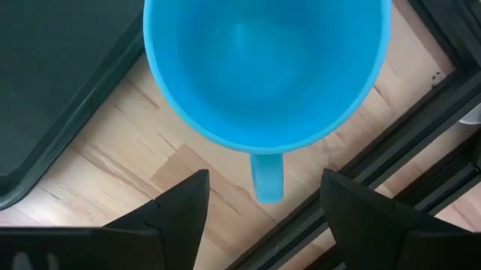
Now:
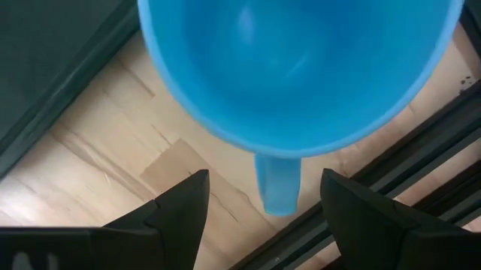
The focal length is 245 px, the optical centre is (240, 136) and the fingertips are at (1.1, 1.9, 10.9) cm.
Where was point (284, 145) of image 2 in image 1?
[266, 143]
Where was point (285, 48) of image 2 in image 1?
[271, 58]
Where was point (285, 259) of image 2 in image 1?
[285, 247]
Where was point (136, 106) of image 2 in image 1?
[143, 118]
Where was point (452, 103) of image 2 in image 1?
[425, 97]
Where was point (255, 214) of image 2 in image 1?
[256, 208]
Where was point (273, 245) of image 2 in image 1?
[273, 236]
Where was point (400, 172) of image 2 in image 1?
[382, 161]
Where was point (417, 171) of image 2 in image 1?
[397, 160]
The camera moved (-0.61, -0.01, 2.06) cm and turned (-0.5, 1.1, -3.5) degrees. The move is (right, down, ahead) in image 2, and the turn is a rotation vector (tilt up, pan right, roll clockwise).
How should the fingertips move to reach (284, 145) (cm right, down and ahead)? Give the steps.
In image 1: (266, 143)
Lens distortion: small
Corrected for the turn = (266, 143) rotated by (0.5, -1.1, 3.5) degrees = (261, 142)
Disparity in x = 261 - 284 = -23 px
Pixels from centre = 261 - 240 = 21 px
Depth = (focal length × move right - pixels from centre × move ahead) / disparity = (245 × (-0.61) - 21 × 2.06) / (-23) = (-149.45 - 43.26) / (-23) = -192.71 / (-23) = 8.4 cm
Right of the camera = (x - centre x) × depth / focal length = (284 - 240) × 8.4 / 245 = 1.5 cm
Down from the camera = (y - centre y) × depth / focal length = (145 - 136) × 8.4 / 245 = 0.3 cm
From the fingertips = (right, down, depth) - fingertips = (1.5, 0.3, 8.4) - (1.1, 1.9, 10.9) = (0.4, -1.6, -2.5) cm
Between the fingers? no
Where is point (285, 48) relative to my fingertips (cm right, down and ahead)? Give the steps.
In image 1: (271, 58)
Lens distortion: small
Corrected for the turn = (271, 58) rotated by (0.5, -1.1, 3.5) degrees = (271, 58)
Disparity in x = 271 - 285 = -14 px
Pixels from centre = 271 - 240 = 31 px
Depth = (focal length × move right - pixels from centre × move ahead) / disparity = (245 × (-0.61) - 31 × 2.06) / (-14) = (-149.45 - 63.86) / (-14) = -213.31 / (-14) = 15.2 cm
Right of the camera = (x - centre x) × depth / focal length = (285 - 240) × 15.2 / 245 = 2.8 cm
Down from the camera = (y - centre y) × depth / focal length = (48 - 136) × 15.2 / 245 = -5.5 cm
From the fingertips = (right, down, depth) - fingertips = (2.8, -5.5, 15.2) - (1.1, 1.9, 10.9) = (1.7, -7.4, 4.3) cm
Between the fingers? no
